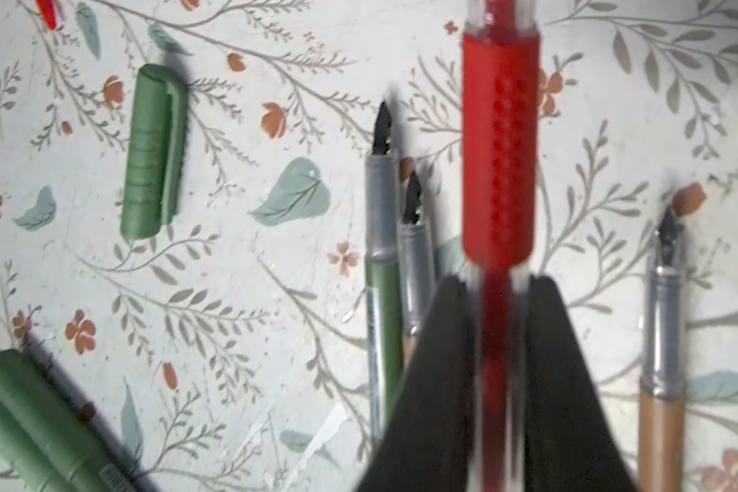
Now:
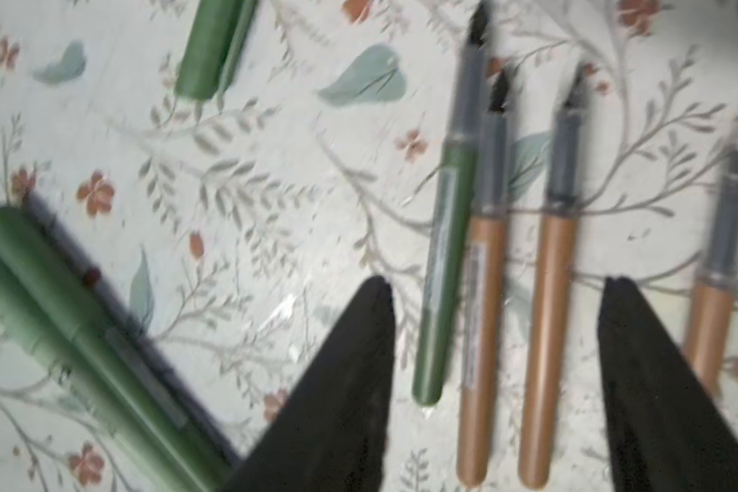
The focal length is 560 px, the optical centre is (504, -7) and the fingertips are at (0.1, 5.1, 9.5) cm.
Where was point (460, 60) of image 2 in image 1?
[368, 170]
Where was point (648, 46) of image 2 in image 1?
[558, 128]
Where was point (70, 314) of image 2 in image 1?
[66, 455]
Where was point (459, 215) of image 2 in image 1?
[390, 336]
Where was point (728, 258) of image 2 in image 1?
[669, 363]
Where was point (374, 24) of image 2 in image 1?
[292, 137]
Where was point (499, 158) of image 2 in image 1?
[422, 269]
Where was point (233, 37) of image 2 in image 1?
[167, 169]
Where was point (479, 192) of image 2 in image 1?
[406, 309]
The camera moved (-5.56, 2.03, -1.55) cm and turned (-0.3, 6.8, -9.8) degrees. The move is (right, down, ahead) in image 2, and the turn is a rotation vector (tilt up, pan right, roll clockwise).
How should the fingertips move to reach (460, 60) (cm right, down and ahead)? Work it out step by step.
Same point in image 1: (368, 170)
Lens distortion: small
Without the rotation = (368, 170) rotated by (0.3, -6.8, 9.8) degrees = (266, 141)
Parallax in x = 266 - 460 = -194 px
Pixels from centre = 266 - 504 = -238 px
Depth = (focal length * move right - pixels from centre * move ahead) / parallax = (560 * (-5.56) - (-238) * (-1.55)) / (-194) = (-3113.6 - 368.9) / (-194) = -3482.5 / (-194) = 18.0 cm
Right of the camera = (x - centre x) * depth / focal length = (460 - 504) * 18.0 / 560 = -1.4 cm
Down from the camera = (y - centre y) * depth / focal length = (60 - (-7)) * 18.0 / 560 = 2.2 cm
Offset = (right, down, depth) - fingertips = (-1.4, 2.2, 18.0) - (0.1, 5.1, 9.5) = (-1.5, -2.9, 8.5) cm
Between the fingers? no
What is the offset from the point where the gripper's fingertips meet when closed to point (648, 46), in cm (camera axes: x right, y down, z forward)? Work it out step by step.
Same point in image 1: (558, 128)
Lens distortion: small
Without the rotation = (558, 128) rotated by (0.3, -6.8, 9.8) degrees = (468, 126)
Parallax in x = 468 - 648 = -180 px
Pixels from centre = 468 - 504 = -36 px
Depth = (focal length * move right - pixels from centre * move ahead) / parallax = (560 * (-5.56) - (-36) * (-1.55)) / (-180) = (-3113.6 - 55.8) / (-180) = -3169.4 / (-180) = 17.6 cm
Right of the camera = (x - centre x) * depth / focal length = (648 - 504) * 17.6 / 560 = 4.5 cm
Down from the camera = (y - centre y) * depth / focal length = (46 - (-7)) * 17.6 / 560 = 1.7 cm
Offset = (right, down, depth) - fingertips = (4.5, 1.7, 17.6) - (0.1, 5.1, 9.5) = (4.4, -3.4, 8.1) cm
Between the fingers? no
